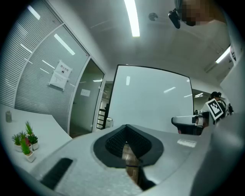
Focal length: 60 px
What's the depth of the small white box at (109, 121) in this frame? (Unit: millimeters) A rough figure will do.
528 millimeters.

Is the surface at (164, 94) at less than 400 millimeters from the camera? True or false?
False.

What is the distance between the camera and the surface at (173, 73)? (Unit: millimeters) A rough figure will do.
609 millimeters.

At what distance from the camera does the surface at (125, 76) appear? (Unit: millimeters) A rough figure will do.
683 millimeters.

